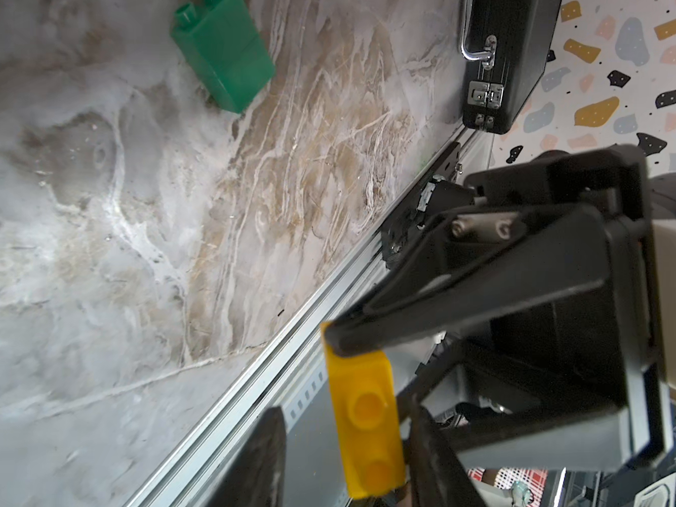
<question>Ignore everything else; how wide is the dark green brick?</question>
<answer>about 3.5 centimetres</answer>
